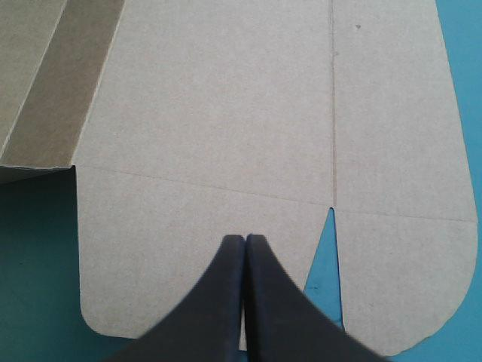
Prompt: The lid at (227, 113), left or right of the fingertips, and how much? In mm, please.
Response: left by 13

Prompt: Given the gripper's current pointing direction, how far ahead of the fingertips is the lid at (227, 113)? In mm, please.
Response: 202

